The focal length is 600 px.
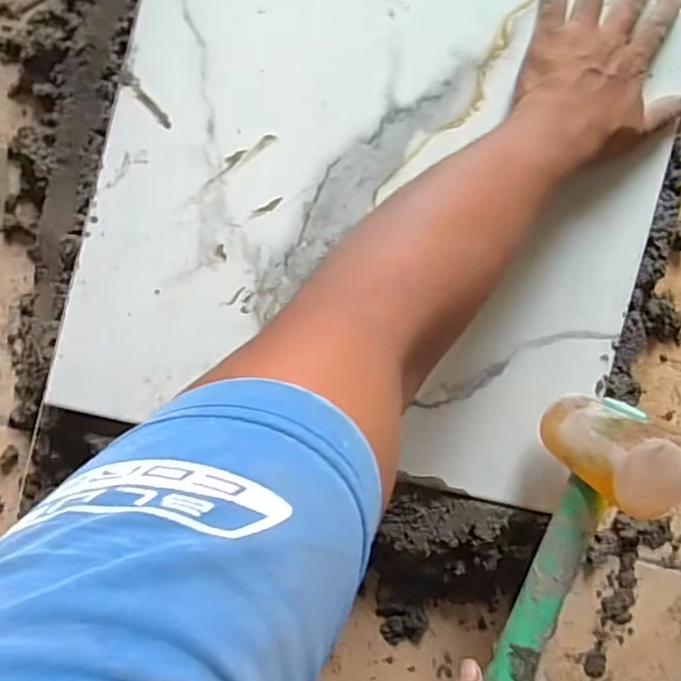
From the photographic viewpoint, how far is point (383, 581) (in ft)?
1.72

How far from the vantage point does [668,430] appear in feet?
1.77

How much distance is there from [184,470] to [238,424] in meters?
0.02

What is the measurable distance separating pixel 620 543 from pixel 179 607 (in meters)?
0.51

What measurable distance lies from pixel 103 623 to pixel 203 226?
325 mm

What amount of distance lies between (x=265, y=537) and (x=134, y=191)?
31.7cm

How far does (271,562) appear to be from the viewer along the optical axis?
157 mm

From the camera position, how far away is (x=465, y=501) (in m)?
0.46

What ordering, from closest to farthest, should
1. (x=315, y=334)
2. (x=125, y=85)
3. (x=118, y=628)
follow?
1. (x=118, y=628)
2. (x=315, y=334)
3. (x=125, y=85)

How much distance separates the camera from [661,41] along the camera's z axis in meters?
0.43

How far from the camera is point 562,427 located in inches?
15.67

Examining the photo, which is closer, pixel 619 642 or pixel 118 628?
pixel 118 628

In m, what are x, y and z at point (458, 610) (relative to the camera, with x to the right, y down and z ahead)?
(0.103, 0.235, 0.535)

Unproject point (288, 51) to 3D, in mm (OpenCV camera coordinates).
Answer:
(-36, -201, 411)

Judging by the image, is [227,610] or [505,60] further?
[505,60]

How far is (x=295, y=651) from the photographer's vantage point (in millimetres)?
156

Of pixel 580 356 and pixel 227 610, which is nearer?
pixel 227 610

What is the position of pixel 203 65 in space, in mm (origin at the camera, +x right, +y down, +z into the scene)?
(-93, -188, 405)

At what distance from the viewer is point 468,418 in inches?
17.92

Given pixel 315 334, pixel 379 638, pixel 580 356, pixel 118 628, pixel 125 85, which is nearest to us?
pixel 118 628

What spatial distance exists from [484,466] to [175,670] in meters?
0.36

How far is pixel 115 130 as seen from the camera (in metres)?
0.41

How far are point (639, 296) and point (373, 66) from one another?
26.8 centimetres
